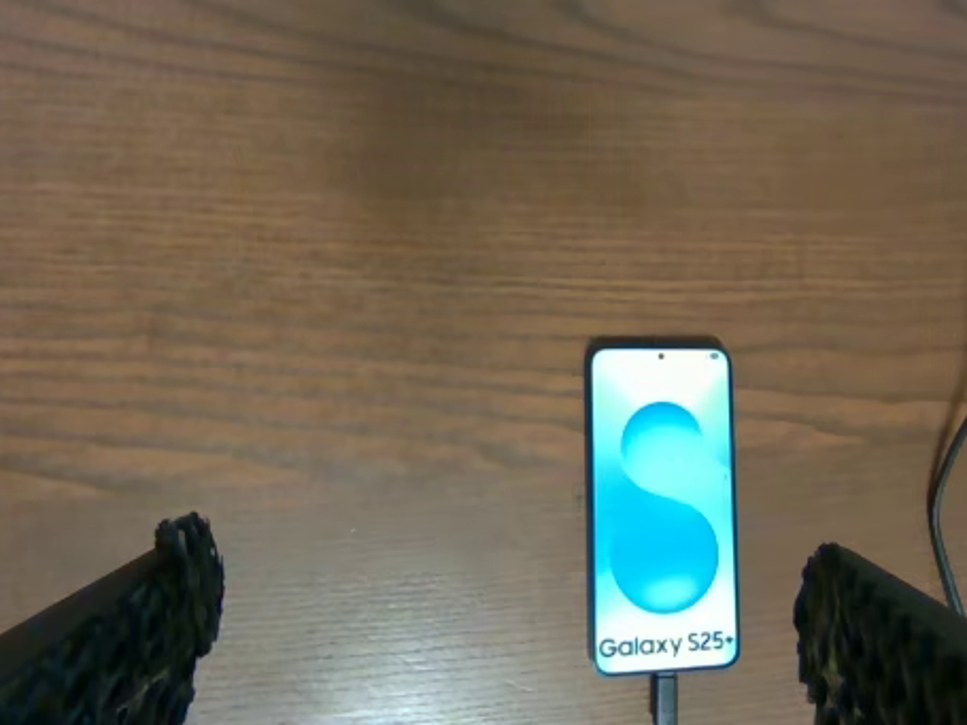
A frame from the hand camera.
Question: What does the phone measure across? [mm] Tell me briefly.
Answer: Looks like 74 mm.

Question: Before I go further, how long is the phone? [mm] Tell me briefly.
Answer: I'd guess 161 mm.

